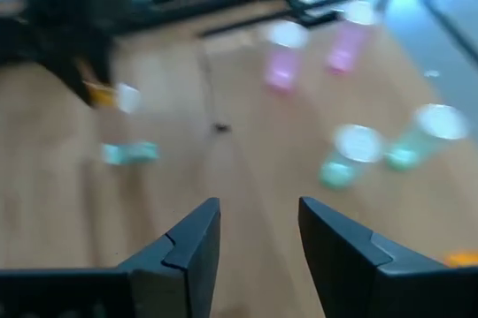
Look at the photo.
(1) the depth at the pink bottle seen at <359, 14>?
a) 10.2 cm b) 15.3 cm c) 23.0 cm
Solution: c
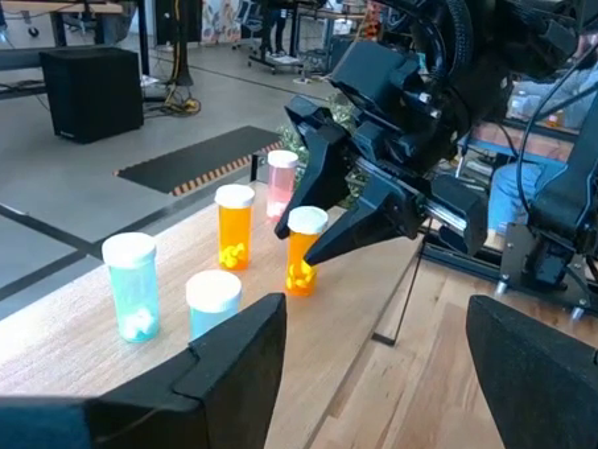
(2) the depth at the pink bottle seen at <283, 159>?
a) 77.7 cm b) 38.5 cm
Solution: b
